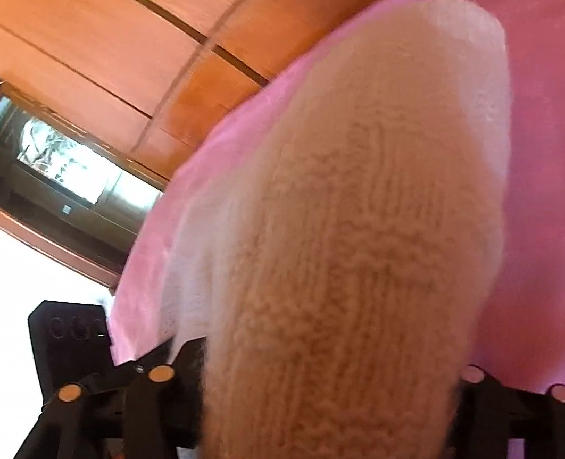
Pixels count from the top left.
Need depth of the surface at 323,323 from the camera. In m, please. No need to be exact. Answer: ~0.07 m
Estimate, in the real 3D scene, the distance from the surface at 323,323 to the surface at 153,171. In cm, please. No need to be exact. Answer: ~109 cm
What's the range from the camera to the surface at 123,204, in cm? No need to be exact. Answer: ~307 cm
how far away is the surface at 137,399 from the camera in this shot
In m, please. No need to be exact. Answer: ~0.07 m
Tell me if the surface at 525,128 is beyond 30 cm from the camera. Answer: no
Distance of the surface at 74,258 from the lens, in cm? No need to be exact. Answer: ~176 cm
